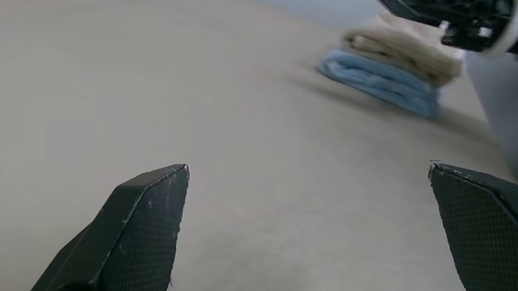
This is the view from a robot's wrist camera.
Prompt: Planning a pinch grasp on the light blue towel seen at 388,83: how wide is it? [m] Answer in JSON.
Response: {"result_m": 0.040}

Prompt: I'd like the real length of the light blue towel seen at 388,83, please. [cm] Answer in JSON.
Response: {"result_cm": 14.9}

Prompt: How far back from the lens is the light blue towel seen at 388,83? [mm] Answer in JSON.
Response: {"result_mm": 432}

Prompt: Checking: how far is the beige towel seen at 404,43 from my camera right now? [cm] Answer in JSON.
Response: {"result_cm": 42.3}

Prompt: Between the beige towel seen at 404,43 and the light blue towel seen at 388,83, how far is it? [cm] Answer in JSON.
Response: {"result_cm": 5.0}

